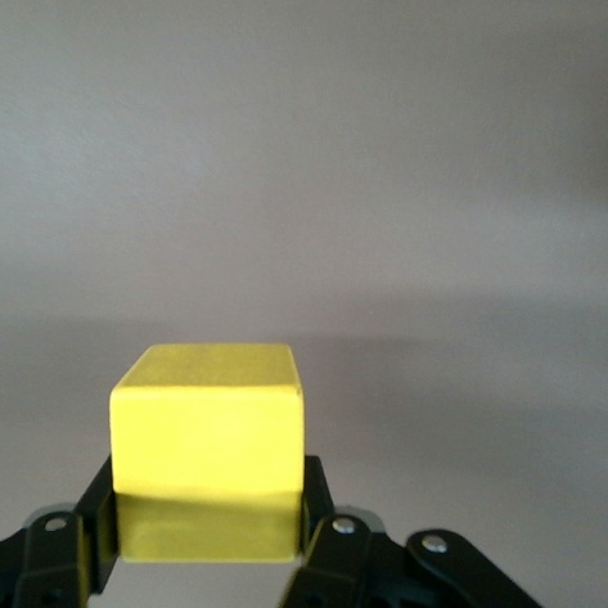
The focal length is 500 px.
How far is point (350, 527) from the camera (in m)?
0.11
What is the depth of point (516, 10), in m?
0.27
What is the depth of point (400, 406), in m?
0.30
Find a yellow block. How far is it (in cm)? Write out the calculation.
Position in the image: (205, 415)
Edges: (112, 453), (304, 453)
Apparent size = 304 - 112 = 192 px
Actual size ≈ 5.0 cm
Depth = focal length * actual size / apparent size = 500 * 5.0 / 192 = 13.0 cm
